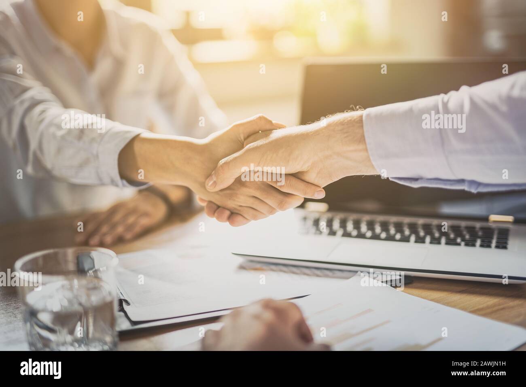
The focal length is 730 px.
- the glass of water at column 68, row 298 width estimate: 8.2 centimetres
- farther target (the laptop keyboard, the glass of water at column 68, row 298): the laptop keyboard
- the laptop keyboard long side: 23.7 centimetres
